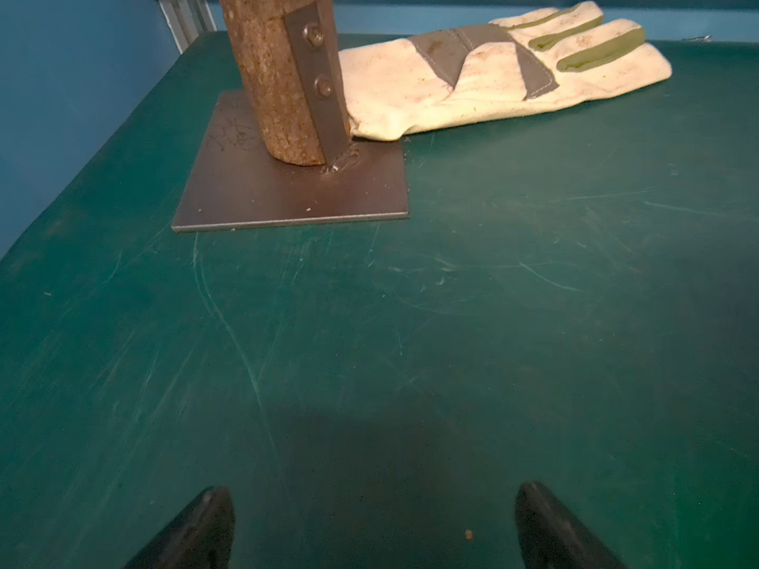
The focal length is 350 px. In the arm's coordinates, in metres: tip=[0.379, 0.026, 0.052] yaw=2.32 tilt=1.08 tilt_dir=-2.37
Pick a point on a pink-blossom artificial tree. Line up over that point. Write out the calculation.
Pink-blossom artificial tree: at (272, 55)
Where the gripper would land: (384, 490)
Error right in the image ~ -0.050 m
Error up in the image ~ 0.172 m
Image right, in the arm's axes = (cos(yaw), sin(yaw)) = (cos(2.32), sin(2.32)) = (-0.681, 0.732)
Image up, in the arm's axes = (-sin(yaw), cos(yaw)) = (-0.732, -0.681)
Move = error right * image right + error up * image up = -0.050 * (-0.681, 0.732) + 0.172 * (-0.732, -0.681) = (-0.092, -0.154) m
Target = tip + move = (0.379, 0.026) + (-0.092, -0.154) = (0.287, -0.128) m
Length of the move = sqrt((-0.092)**2 + (-0.154)**2) = 0.179 m
Lined up already (within 0.02 m)? 0.179 >= 0.02, so no
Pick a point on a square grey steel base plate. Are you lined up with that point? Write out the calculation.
Square grey steel base plate: at (289, 191)
Where the gripper would land: (384, 490)
Error right in the image ~ -0.056 m
Error up in the image ~ 0.149 m
Image right, in the arm's axes = (cos(yaw), sin(yaw)) = (cos(2.32), sin(2.32)) = (-0.681, 0.732)
Image up, in the arm's axes = (-sin(yaw), cos(yaw)) = (-0.732, -0.681)
Move = error right * image right + error up * image up = -0.056 * (-0.681, 0.732) + 0.149 * (-0.732, -0.681) = (-0.071, -0.142) m
Target = tip + move = (0.379, 0.026) + (-0.071, -0.142) = (0.308, -0.116) m
Length of the move = sqrt((-0.071)**2 + (-0.142)**2) = 0.159 m
Lined up (within 0.02 m)? 0.159 >= 0.02, so no
